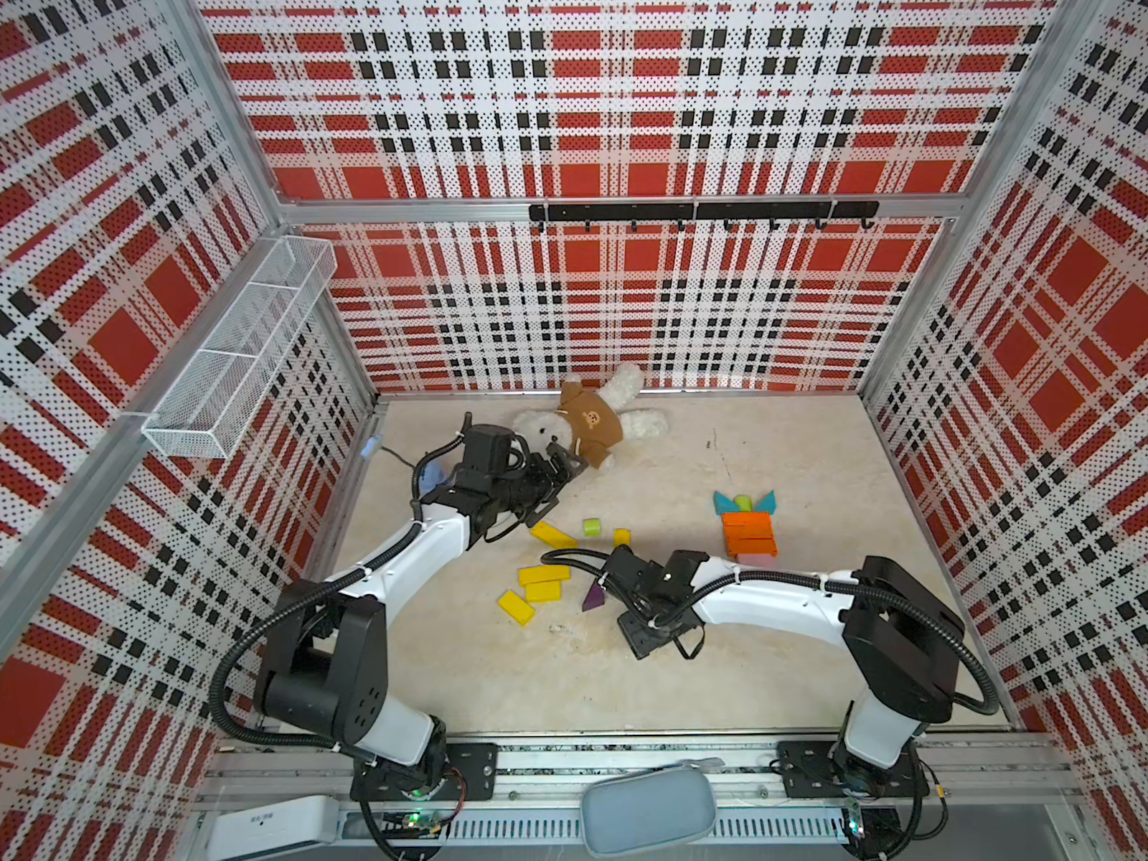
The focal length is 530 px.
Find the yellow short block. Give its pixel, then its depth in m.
(537, 592), 0.915 m
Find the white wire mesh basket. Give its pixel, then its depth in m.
(206, 415), 0.693 m
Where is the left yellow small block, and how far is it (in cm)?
(517, 608), 90.6 cm
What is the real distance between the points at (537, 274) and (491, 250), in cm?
9.9
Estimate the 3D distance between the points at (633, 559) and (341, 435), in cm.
79.6
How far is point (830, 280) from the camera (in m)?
1.051
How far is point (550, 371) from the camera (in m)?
1.257
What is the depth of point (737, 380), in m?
1.277
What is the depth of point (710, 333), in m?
1.181
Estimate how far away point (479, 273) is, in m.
1.034
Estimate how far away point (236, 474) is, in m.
0.825
